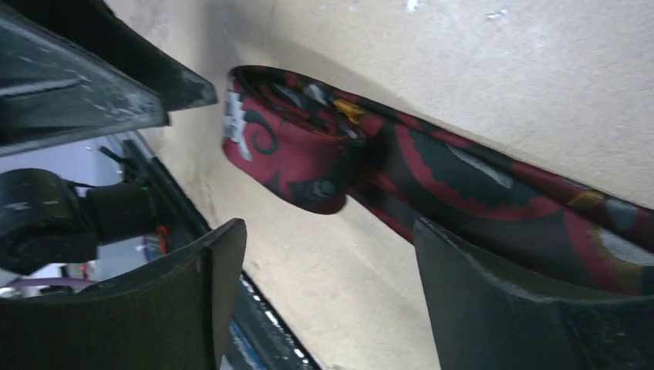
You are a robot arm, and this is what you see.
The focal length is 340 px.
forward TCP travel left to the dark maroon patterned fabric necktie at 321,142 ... 0.8 inches
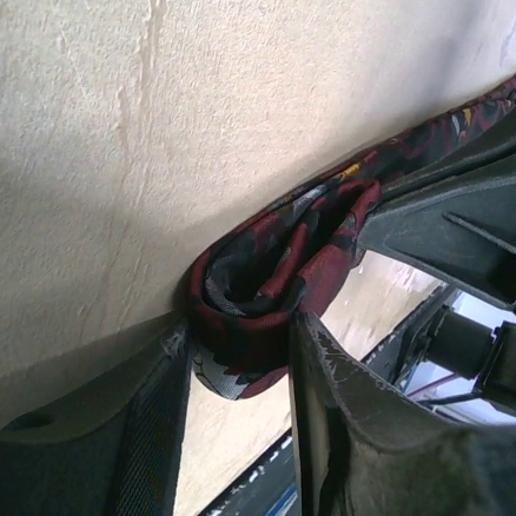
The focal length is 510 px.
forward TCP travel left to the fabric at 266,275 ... 0.9 inches
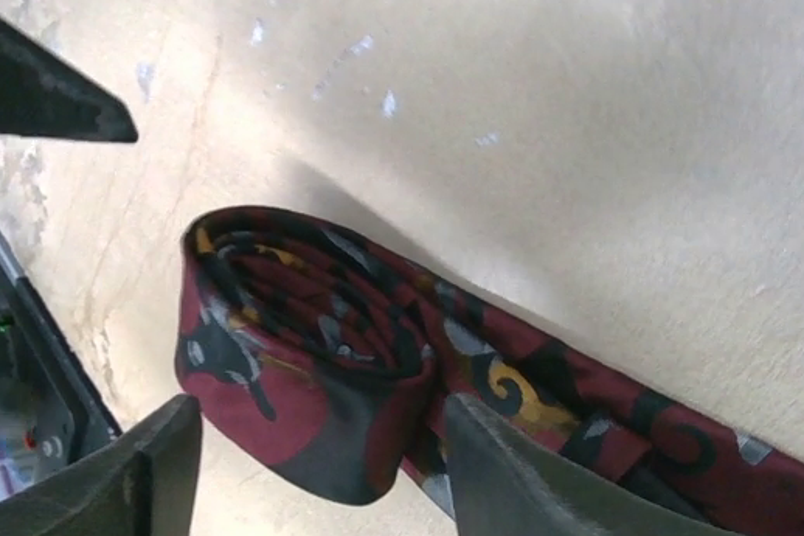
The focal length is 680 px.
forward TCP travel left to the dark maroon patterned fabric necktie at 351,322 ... 1.8 inches
